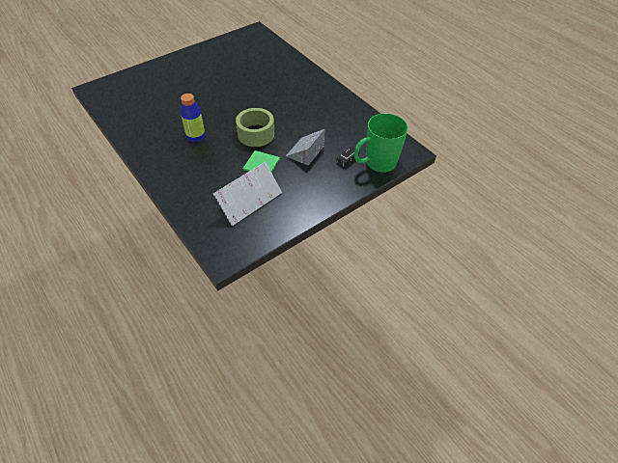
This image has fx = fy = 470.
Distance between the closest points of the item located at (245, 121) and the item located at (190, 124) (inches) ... 3.3
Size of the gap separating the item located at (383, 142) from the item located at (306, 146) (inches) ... 4.0
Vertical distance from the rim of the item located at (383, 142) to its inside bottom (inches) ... 4.3
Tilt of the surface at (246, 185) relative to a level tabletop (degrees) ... 49
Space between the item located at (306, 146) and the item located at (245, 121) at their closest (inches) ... 2.4
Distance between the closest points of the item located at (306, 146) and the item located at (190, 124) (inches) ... 8.8
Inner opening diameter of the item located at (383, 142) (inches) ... 3.5
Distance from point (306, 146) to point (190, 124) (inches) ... 11.6
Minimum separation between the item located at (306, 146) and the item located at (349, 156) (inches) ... 2.2
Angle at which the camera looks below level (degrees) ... 52
